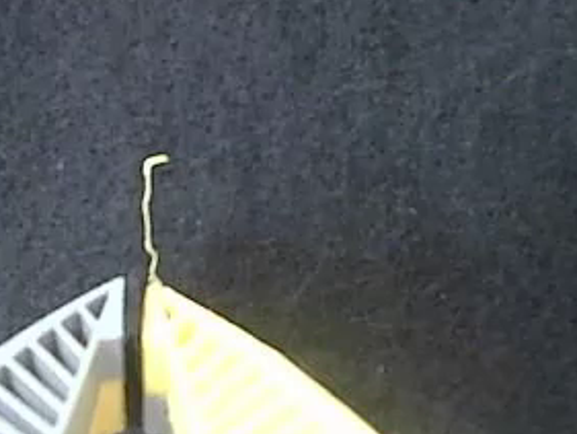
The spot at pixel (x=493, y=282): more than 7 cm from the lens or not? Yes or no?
Yes.

